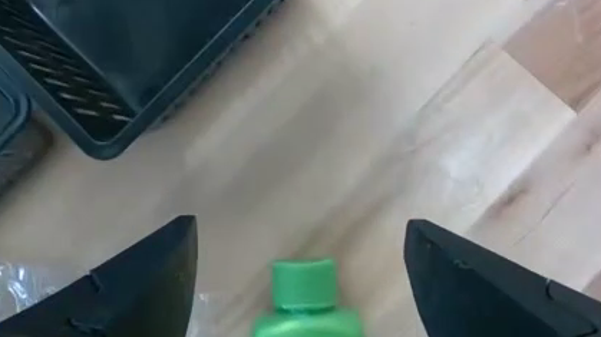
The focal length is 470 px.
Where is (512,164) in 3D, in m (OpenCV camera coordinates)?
(0.080, -0.002, 0.183)

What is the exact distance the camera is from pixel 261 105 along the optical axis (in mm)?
182

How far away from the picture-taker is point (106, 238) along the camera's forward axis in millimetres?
174

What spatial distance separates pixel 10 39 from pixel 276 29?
9.6cm

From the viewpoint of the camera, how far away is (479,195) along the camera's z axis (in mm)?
182

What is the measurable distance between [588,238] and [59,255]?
7.88 inches

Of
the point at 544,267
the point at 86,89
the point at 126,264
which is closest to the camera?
the point at 126,264

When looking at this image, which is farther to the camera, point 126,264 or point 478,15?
point 478,15

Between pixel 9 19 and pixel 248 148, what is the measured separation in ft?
0.321

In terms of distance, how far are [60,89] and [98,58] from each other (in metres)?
0.048

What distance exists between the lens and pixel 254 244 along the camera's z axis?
17.6 cm

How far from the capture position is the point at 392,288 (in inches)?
6.94

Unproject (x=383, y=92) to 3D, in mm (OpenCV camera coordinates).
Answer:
(32, -30, 185)

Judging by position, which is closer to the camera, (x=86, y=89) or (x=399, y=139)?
(x=86, y=89)

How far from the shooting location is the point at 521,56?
18.8 centimetres

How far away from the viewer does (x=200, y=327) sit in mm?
171

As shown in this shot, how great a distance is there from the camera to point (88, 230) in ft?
0.573

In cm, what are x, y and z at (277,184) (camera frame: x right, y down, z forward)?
(-0.9, 0.6, 17.9)

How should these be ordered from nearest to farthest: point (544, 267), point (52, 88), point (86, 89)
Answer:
1. point (52, 88)
2. point (86, 89)
3. point (544, 267)

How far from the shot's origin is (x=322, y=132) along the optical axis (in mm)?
182

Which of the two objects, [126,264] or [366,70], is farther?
[366,70]

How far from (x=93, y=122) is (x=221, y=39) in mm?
46

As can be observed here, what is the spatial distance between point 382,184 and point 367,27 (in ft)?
0.205
